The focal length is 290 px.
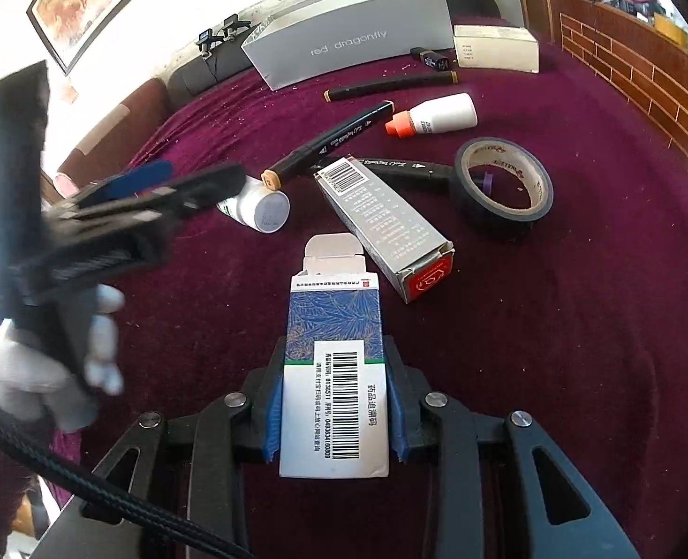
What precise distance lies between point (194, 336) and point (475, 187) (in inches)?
7.28

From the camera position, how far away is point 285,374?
0.09 meters

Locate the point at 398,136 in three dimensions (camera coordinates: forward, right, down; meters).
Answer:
(0.205, 0.044, -0.112)

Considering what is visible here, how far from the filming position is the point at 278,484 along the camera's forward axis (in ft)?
0.35

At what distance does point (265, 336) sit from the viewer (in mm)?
151

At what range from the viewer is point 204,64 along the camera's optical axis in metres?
1.09

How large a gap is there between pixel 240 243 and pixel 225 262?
0.060 feet

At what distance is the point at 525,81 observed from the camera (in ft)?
0.66

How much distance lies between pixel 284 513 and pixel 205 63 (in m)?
1.76

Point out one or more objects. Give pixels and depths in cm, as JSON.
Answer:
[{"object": "black tape roll", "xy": [504, 184], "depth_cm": 15.0}, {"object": "grey carton", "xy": [384, 226], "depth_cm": 12.6}, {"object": "pill bottle", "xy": [257, 206], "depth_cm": 16.4}]

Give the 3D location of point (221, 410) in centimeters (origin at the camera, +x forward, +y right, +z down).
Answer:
(7.0, -3.4, 3.7)

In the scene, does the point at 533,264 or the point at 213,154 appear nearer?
the point at 533,264

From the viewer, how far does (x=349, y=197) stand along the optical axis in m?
0.14

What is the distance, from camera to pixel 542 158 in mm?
149

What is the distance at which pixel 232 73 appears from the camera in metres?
1.12

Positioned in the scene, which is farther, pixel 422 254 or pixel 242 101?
pixel 242 101

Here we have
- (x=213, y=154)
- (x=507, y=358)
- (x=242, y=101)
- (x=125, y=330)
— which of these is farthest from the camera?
(x=242, y=101)

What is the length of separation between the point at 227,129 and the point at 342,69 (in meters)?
0.19
